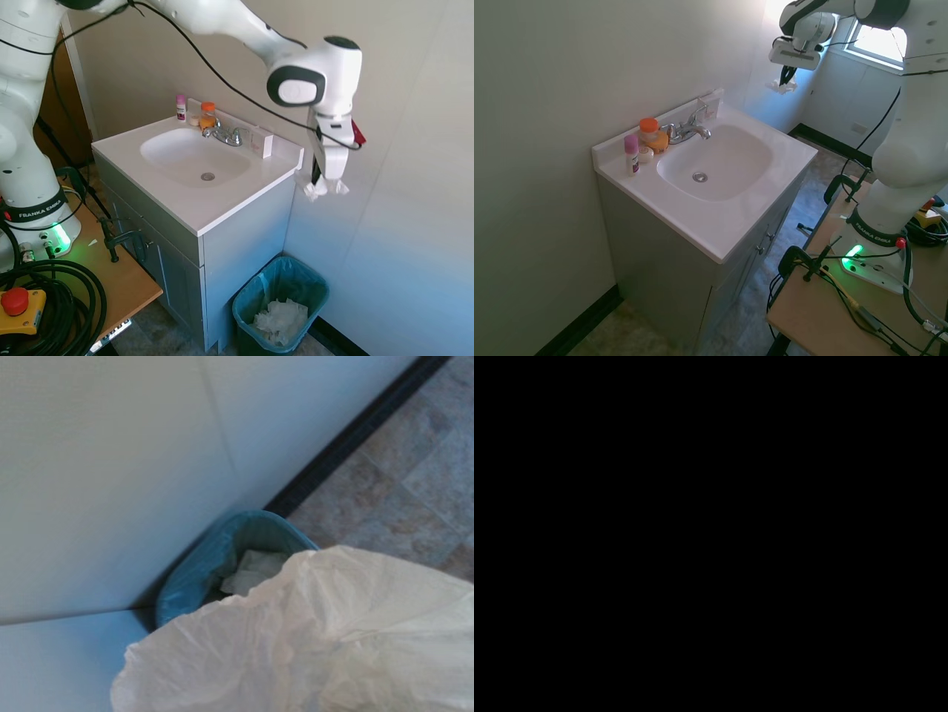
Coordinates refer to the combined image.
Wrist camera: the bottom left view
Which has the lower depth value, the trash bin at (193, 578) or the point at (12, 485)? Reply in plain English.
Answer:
The nearer one is the point at (12, 485).
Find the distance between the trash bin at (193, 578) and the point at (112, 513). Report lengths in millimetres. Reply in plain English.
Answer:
Roughly 320 millimeters.
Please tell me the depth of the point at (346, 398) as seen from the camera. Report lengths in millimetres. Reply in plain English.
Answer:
The point at (346, 398) sits about 805 millimeters away.
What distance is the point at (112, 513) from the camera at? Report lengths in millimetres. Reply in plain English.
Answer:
I'd say 418 millimeters.
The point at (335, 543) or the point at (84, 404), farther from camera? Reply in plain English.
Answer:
The point at (335, 543) is deeper.
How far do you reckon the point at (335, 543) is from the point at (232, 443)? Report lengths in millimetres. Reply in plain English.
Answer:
Straight line: 611 millimeters.
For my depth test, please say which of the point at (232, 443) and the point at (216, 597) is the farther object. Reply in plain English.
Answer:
The point at (216, 597) is the more distant one.
